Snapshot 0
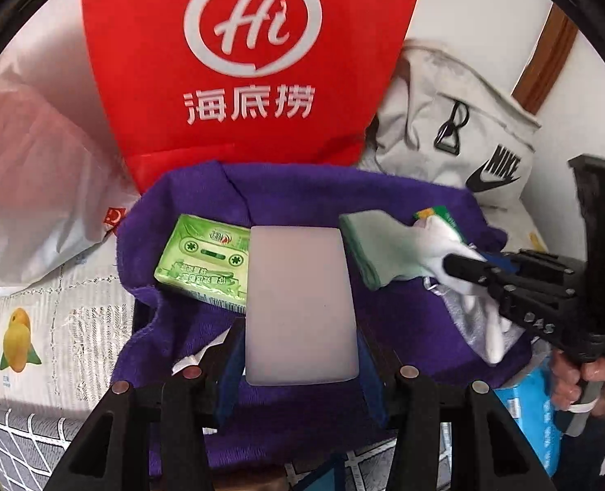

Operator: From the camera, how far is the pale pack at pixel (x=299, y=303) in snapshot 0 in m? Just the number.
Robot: 0.110
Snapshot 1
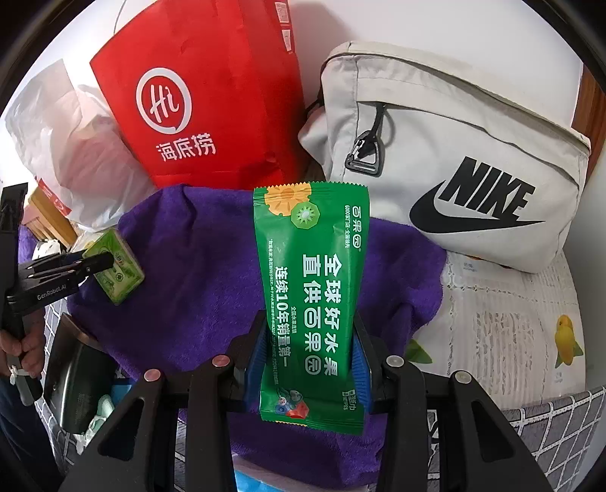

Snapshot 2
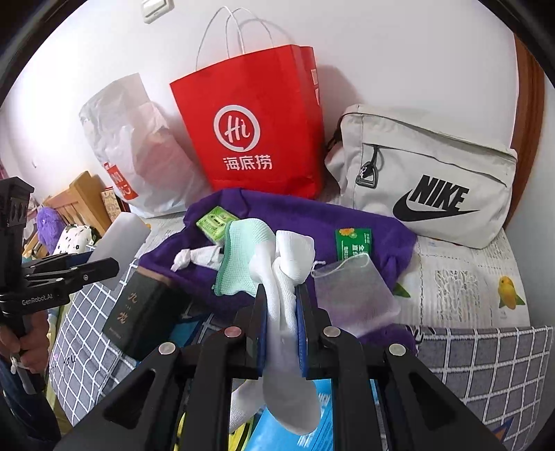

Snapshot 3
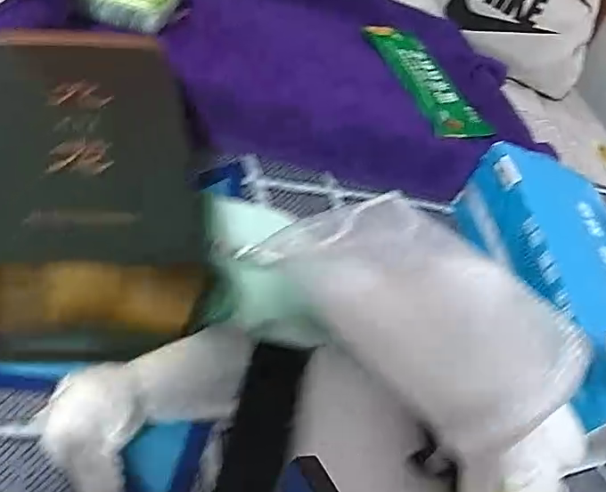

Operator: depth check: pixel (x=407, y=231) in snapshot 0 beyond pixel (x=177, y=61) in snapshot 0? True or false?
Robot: True.
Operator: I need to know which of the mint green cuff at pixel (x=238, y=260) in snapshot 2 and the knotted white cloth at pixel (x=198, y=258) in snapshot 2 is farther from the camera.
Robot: knotted white cloth
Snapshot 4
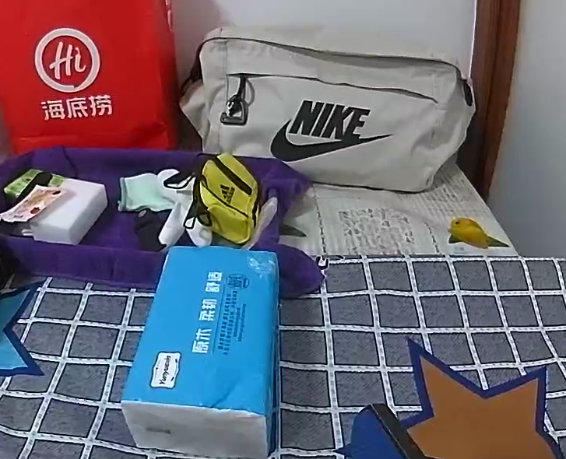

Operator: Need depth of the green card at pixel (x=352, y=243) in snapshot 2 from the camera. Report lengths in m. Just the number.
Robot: 0.292
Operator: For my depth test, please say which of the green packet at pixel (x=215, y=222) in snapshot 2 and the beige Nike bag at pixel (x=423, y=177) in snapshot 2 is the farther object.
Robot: green packet
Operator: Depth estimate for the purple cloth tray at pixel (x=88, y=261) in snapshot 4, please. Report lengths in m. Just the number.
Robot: 0.404
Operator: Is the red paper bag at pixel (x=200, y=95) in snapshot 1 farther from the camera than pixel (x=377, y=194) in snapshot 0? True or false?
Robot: False.
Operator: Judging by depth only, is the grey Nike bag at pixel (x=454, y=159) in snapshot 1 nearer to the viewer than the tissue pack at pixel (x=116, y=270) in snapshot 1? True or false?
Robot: True.
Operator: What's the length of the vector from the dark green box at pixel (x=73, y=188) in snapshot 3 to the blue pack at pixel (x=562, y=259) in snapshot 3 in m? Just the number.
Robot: 0.214
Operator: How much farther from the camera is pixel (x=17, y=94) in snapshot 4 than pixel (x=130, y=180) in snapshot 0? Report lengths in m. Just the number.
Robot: 0.333
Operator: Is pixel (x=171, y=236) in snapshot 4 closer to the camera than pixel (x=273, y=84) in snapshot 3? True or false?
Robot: False.
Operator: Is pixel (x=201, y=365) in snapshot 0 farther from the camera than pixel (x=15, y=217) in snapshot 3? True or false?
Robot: False.
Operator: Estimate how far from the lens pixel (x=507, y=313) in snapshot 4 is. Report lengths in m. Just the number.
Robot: 0.414
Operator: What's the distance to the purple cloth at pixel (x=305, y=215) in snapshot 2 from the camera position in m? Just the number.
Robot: 0.349
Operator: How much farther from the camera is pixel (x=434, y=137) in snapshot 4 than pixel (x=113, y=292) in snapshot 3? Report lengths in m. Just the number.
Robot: 0.435
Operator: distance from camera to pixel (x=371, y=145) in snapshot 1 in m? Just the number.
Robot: 0.175
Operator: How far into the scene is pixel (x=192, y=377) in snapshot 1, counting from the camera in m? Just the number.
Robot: 0.065
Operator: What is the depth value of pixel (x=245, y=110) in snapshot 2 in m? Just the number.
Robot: 0.279
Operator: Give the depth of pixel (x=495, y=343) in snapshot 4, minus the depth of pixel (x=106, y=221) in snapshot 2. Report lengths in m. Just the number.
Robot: -0.355
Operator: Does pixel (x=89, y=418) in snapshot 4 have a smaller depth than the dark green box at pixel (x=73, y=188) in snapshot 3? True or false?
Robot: False.
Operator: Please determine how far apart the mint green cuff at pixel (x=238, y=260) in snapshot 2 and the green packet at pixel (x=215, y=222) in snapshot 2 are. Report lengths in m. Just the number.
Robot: 0.198
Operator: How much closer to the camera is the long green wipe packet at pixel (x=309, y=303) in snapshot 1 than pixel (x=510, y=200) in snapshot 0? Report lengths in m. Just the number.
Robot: 0.203
